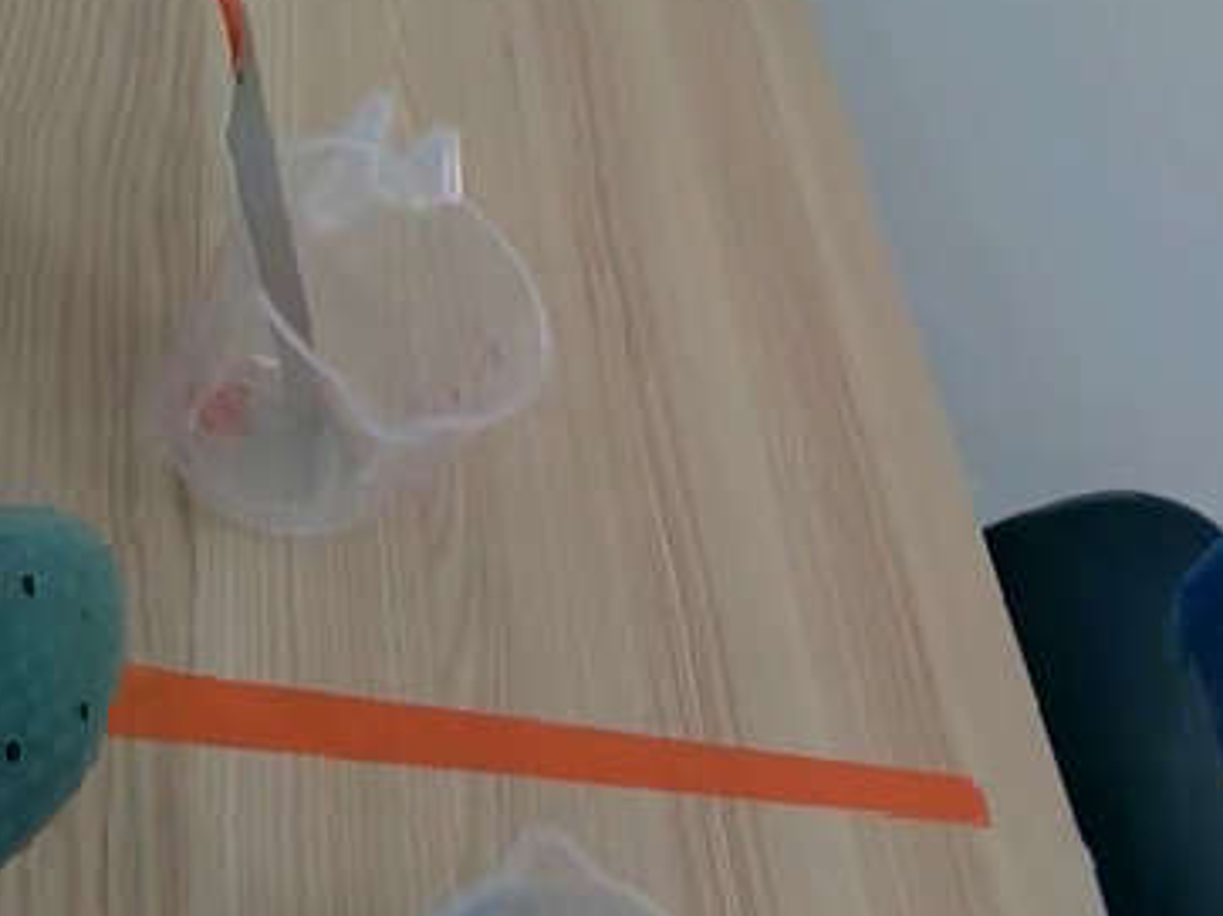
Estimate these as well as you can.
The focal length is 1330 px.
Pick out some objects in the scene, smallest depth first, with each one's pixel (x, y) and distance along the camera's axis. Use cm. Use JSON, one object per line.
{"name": "orange tape strip", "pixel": [157, 704], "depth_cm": 34.2}
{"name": "clear plastic measuring cup", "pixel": [430, 329], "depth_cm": 41.3}

